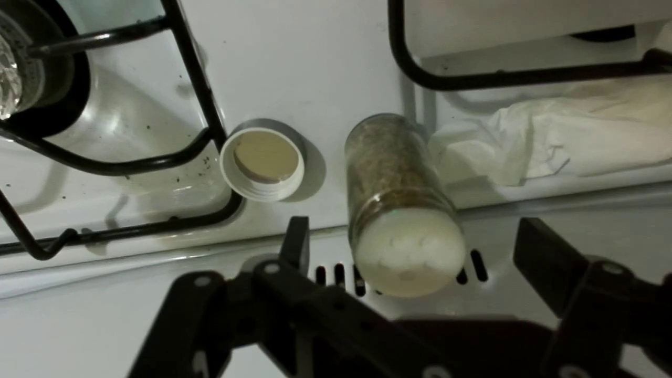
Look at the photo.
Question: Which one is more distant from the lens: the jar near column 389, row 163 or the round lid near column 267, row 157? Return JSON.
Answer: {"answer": "round lid"}

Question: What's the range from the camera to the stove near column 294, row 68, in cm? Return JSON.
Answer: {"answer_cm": 18.9}

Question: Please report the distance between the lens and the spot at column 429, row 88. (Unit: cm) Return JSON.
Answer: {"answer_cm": 17.9}

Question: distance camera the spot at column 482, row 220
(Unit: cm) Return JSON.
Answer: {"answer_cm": 23.0}

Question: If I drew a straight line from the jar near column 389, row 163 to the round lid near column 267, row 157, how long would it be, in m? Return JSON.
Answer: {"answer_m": 0.081}

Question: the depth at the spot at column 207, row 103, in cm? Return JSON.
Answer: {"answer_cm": 19.8}

